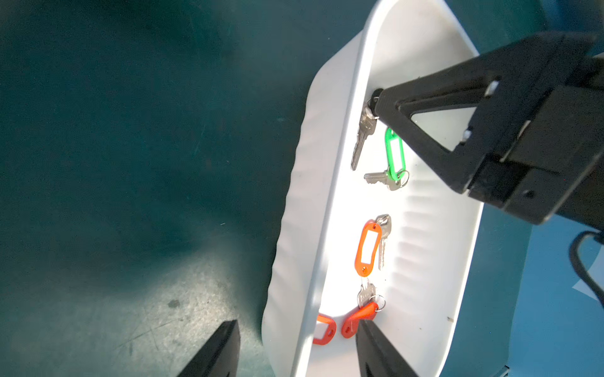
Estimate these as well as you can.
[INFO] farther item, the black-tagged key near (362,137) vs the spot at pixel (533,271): the spot at pixel (533,271)
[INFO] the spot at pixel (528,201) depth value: 3.3 inches
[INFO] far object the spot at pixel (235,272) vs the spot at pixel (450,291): the spot at pixel (450,291)
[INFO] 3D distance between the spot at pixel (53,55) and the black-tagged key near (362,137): 6.8 inches
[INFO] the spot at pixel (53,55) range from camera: 3.4 inches
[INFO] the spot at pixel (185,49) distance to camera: 4.3 inches
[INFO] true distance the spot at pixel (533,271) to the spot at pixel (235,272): 27.8 inches
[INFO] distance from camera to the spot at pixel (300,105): 5.8 inches
